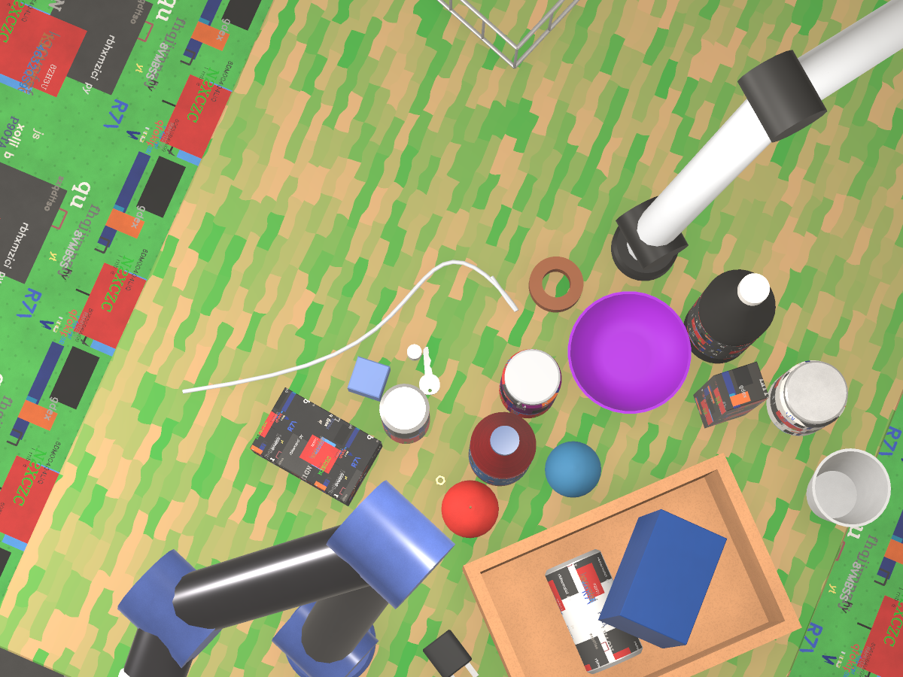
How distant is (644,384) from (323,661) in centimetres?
49.0

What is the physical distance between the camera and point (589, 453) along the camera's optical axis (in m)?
2.45

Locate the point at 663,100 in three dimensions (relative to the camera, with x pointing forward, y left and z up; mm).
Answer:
(2554, -240, 270)

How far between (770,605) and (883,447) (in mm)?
843

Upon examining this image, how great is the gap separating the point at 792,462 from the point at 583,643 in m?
0.32

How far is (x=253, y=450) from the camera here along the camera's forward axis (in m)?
2.44

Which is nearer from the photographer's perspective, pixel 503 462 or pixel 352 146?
pixel 503 462

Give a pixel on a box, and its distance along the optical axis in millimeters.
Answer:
(731,395), 2321 millimeters

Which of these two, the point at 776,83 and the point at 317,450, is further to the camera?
the point at 317,450

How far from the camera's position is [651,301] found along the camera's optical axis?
2.49m

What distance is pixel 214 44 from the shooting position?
3.27 metres

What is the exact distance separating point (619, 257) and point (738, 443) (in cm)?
24.6

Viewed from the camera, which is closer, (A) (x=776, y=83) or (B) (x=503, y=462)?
(A) (x=776, y=83)

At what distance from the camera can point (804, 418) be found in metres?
2.38

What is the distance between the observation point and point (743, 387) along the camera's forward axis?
7.617 feet

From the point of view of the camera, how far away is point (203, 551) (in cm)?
248.3

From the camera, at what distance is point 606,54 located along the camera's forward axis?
2.56 metres

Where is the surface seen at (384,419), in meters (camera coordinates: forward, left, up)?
(2.371, 0.070, -0.085)

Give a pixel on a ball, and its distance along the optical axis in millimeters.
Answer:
(573, 469), 2436 millimeters
